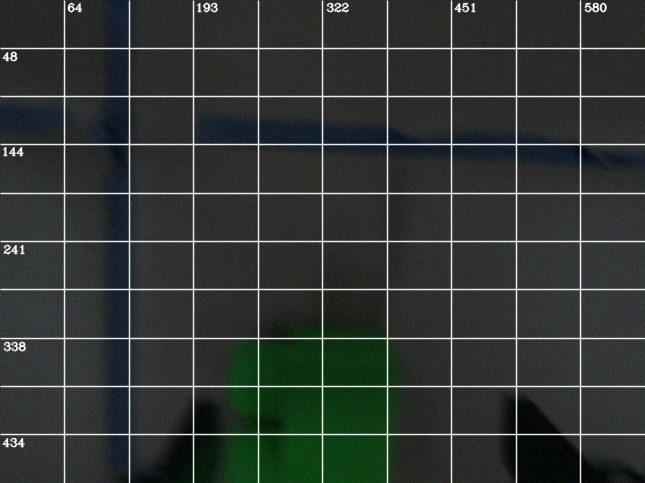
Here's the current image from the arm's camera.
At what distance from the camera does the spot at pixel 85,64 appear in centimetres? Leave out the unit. 17.0
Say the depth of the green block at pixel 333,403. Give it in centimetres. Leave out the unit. 15.5
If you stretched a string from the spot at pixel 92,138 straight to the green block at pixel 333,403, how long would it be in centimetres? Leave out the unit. 12.9
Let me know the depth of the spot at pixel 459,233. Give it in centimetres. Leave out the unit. 18.1
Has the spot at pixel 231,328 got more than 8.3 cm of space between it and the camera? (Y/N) Y
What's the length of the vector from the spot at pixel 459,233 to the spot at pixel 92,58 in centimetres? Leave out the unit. 15.1
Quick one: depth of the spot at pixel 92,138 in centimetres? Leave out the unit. 17.3
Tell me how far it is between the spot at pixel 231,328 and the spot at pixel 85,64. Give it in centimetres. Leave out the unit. 11.2
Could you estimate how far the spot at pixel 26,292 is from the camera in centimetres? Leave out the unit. 18.1
